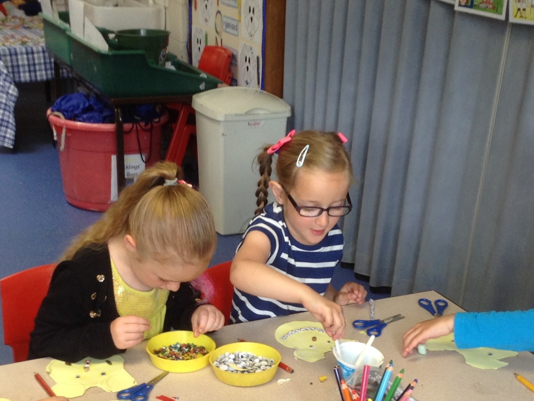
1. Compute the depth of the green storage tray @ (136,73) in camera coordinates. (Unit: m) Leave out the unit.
3.54
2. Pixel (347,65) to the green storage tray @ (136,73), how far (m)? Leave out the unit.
0.78
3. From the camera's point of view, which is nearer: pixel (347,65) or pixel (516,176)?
pixel (516,176)
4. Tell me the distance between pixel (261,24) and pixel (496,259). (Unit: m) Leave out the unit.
1.33
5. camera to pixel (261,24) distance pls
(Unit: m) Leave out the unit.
3.55
